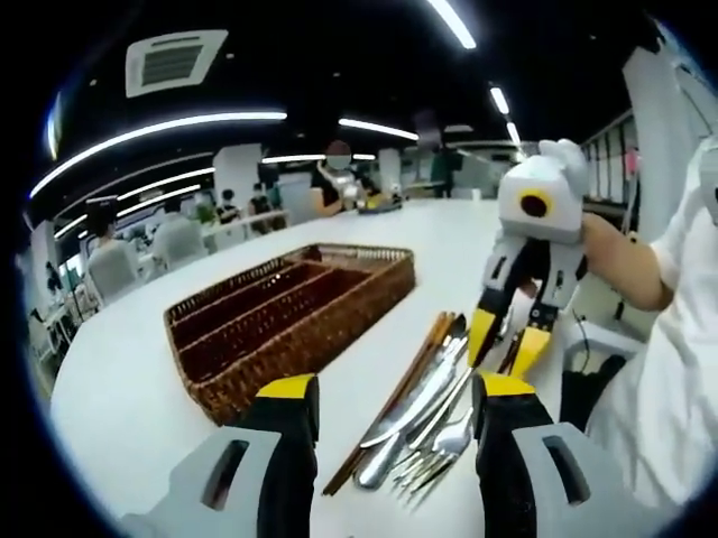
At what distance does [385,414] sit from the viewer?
15.6cm

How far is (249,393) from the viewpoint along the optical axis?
0.156 m

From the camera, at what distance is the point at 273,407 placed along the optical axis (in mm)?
77

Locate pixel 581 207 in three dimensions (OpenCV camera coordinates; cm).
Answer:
(14.7, -5.1, 12.5)

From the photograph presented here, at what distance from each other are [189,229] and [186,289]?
1.432 m

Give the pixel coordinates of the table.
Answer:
(146, 370)

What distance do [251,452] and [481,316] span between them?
6.88 inches

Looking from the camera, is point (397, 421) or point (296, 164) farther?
point (296, 164)

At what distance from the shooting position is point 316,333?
21.5cm

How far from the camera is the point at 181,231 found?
4.350 ft

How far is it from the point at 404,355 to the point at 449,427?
0.298 feet

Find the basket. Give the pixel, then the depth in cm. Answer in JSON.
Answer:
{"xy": [286, 314], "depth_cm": 27.9}

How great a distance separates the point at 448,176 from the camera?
166.1 cm

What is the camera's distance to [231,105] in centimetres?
196.0

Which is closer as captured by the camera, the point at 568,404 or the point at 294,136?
the point at 568,404

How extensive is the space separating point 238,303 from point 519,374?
34.3 cm

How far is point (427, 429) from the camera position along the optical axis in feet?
0.459

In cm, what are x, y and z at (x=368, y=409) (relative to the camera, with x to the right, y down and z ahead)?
(-1.1, 10.3, 16.5)

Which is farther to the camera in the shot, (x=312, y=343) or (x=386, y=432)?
(x=312, y=343)
